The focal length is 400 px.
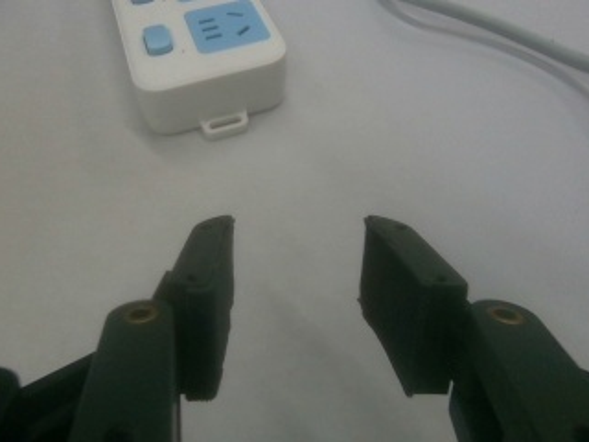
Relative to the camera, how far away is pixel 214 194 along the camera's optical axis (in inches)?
6.74

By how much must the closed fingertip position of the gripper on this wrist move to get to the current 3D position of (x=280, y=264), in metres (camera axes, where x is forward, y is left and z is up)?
(0.044, 0.005, -0.008)

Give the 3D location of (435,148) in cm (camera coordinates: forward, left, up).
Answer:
(19.1, -6.5, 3.4)

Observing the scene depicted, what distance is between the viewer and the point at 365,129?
0.195m

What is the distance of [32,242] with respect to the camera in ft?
0.505

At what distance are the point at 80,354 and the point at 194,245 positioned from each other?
8.3cm

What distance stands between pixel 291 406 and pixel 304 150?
109mm

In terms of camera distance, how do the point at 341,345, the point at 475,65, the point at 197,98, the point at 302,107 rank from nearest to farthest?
1. the point at 341,345
2. the point at 197,98
3. the point at 302,107
4. the point at 475,65

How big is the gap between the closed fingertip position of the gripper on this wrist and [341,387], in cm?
5.5

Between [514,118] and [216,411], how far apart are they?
0.189 metres

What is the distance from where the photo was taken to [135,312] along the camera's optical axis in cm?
6.8

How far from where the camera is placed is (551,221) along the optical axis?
174 mm

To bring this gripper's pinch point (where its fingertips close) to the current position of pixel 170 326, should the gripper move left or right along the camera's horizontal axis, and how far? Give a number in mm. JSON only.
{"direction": "left", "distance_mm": 20}

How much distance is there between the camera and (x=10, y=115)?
0.188 m

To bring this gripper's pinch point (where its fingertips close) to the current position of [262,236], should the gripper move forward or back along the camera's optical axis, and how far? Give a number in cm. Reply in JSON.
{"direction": "forward", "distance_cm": 5.0}

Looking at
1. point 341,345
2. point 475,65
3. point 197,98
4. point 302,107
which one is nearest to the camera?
point 341,345

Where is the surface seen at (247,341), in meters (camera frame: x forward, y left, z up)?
(0.141, 0.017, -0.043)

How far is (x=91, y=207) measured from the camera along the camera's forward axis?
6.46 inches

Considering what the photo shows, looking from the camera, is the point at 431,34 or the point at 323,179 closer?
the point at 323,179

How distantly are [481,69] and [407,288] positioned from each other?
18.8 centimetres

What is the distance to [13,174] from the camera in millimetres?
170

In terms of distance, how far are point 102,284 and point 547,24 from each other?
27.8 cm

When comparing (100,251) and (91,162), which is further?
(91,162)

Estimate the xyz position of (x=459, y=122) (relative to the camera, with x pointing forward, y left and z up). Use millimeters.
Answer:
(201, -79, 48)

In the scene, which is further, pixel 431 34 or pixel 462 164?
pixel 431 34

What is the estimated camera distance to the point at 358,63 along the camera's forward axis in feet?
0.720

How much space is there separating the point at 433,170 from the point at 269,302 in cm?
9.6
